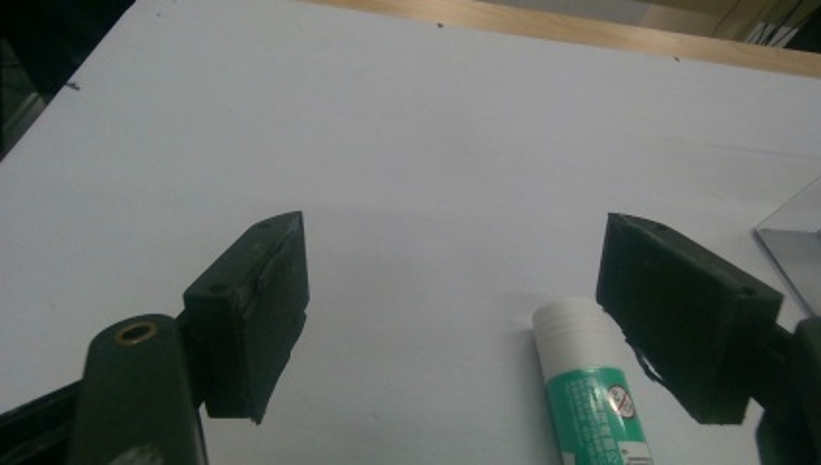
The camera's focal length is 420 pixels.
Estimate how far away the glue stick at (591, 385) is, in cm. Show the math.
Actual size ≈ 2.5 cm
Endpoints: (548, 397), (625, 376)
Size in pixels = √((625 - 548)² + (397 - 376)²) = 80 px
Distance from the camera = focal length × actual size / size in pixels = 420 × 2.5 / 80 = 13.1 cm
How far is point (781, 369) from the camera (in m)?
0.065
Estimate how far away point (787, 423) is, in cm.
6.2
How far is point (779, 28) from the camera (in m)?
1.166
